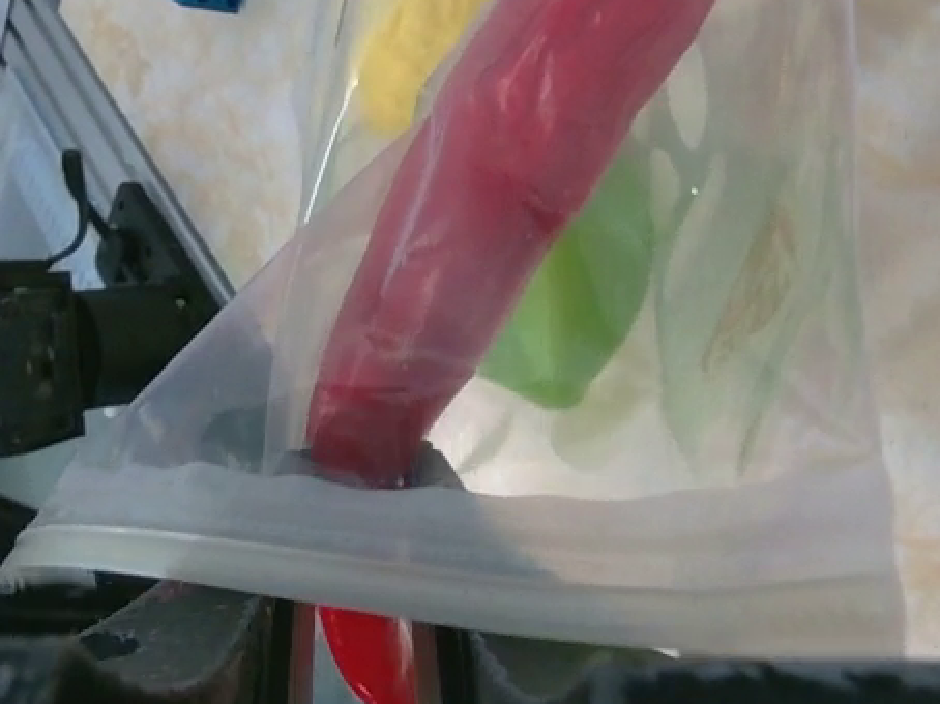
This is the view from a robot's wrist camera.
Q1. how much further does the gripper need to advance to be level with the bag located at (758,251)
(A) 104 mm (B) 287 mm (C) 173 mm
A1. A

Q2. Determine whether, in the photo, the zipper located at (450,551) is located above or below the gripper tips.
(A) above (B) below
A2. B

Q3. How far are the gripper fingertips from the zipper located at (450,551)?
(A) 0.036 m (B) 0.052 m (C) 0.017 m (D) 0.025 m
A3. B

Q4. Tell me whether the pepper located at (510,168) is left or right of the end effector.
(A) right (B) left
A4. A

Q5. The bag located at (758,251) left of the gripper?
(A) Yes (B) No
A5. B

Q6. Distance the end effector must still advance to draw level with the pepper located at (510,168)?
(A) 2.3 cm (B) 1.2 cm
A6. B

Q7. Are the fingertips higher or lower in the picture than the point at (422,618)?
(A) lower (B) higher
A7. B

